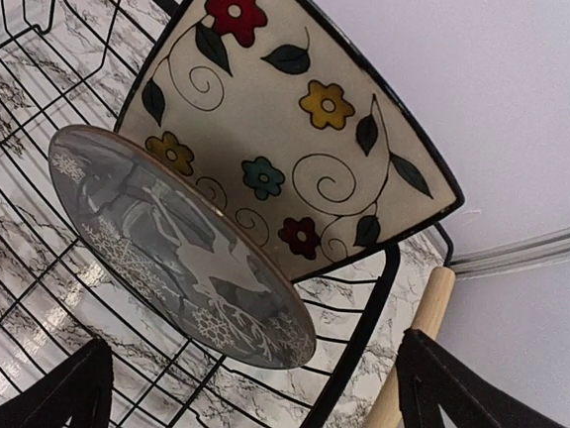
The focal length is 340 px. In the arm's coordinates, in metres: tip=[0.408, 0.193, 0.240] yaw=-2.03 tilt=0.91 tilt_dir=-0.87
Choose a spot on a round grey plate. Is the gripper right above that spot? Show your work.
Round grey plate: pixel (169, 245)
Where the gripper would land: (137, 324)
Gap right in the picture ~ 0.002 m
Gap up in the picture ~ 0.057 m
Picture right, in the arm's axes = (cos(yaw), sin(yaw)) = (cos(-2.03), sin(-2.03)) = (-0.443, -0.896)
Picture up, in the arm's axes = (-sin(yaw), cos(yaw)) = (0.896, -0.443)
Move = gap right * picture right + gap up * picture up = 0.002 * (-0.443, -0.896) + 0.057 * (0.896, -0.443) = (0.050, -0.027) m
New position = tip + move = (0.408, 0.193) + (0.050, -0.027) = (0.458, 0.166) m
Distance to move = sqrt(0.050**2 + (-0.027)**2) = 0.057 m
Lined up (within 0.02 m)? 0.057 >= 0.02, so no
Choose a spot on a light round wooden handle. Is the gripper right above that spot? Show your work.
Light round wooden handle: pixel (434, 301)
Where the gripper would land: (137, 324)
Gap right in the picture ~ 0.145 m
Gap up in the picture ~ 0.013 m
Picture right, in the arm's axes = (cos(yaw), sin(yaw)) = (cos(-2.03), sin(-2.03)) = (-0.443, -0.896)
Picture up, in the arm's axes = (-sin(yaw), cos(yaw)) = (0.896, -0.443)
Move = gap right * picture right + gap up * picture up = 0.145 * (-0.443, -0.896) + 0.013 * (0.896, -0.443) = (-0.053, -0.136) m
New position = tip + move = (0.408, 0.193) + (-0.053, -0.136) = (0.355, 0.057) m
Distance to move = sqrt((-0.053)**2 + (-0.136)**2) = 0.146 m
Lined up (within 0.02 m)? 0.146 >= 0.02, so no
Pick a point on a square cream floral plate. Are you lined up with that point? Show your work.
Square cream floral plate: pixel (252, 98)
Where the gripper would land: (137, 324)
Gap right in the picture ~ 0.038 m
Gap up in the picture ~ 0.148 m
Picture right, in the arm's axes = (cos(yaw), sin(yaw)) = (cos(-2.03), sin(-2.03)) = (-0.443, -0.896)
Picture up, in the arm's axes = (-sin(yaw), cos(yaw)) = (0.896, -0.443)
Move = gap right * picture right + gap up * picture up = 0.038 * (-0.443, -0.896) + 0.148 * (0.896, -0.443) = (0.116, -0.100) m
New position = tip + move = (0.408, 0.193) + (0.116, -0.100) = (0.524, 0.093) m
Distance to move = sqrt(0.116**2 + (-0.100)**2) = 0.153 m
Lined up (within 0.02 m)? 0.153 >= 0.02, so no
